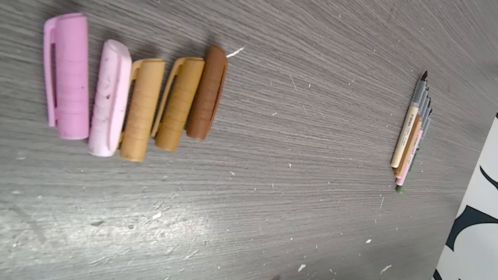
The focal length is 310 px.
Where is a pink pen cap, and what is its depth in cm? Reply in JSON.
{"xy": [66, 29], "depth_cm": 14.3}
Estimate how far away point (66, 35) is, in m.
0.144
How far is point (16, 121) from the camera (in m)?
0.150
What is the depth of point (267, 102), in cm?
24.8
